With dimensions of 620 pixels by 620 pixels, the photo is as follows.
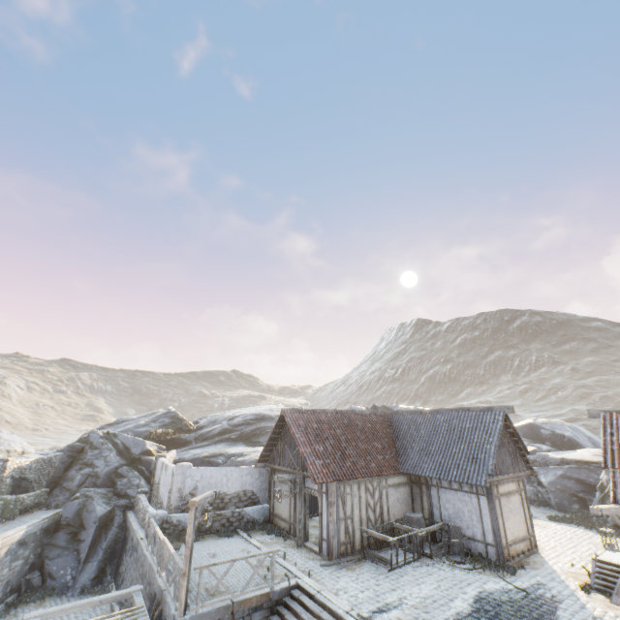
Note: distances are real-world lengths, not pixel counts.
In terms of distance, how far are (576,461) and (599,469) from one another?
4.09 feet

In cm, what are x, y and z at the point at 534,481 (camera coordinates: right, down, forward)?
(1606, 1232, 2220)

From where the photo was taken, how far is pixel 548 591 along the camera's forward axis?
10.5 meters

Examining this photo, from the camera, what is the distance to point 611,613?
9.29m

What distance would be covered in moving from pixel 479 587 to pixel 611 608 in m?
3.65

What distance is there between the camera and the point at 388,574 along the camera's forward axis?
11.6 m

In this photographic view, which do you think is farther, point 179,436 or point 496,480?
point 179,436

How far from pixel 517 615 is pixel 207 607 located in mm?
9293

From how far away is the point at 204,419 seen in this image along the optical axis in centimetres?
3706

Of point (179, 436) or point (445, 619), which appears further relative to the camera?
point (179, 436)

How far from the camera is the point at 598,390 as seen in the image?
60.0 meters

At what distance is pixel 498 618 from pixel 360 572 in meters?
4.62

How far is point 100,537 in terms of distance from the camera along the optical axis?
18453 mm

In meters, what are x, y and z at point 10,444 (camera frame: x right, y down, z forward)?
(-25.09, 11.23, 25.94)

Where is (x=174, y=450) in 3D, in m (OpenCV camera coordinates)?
(-11.44, 11.94, 26.25)

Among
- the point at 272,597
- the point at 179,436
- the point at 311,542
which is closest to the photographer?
the point at 272,597

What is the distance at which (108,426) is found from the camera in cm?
3225

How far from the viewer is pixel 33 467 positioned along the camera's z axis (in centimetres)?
2147

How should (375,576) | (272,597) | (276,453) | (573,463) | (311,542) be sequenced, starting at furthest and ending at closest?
1. (573,463)
2. (276,453)
3. (311,542)
4. (375,576)
5. (272,597)

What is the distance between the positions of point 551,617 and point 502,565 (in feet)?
10.9

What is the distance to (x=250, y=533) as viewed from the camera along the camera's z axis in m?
15.9

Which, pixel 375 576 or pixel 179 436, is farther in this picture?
pixel 179 436

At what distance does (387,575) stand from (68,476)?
74.3ft
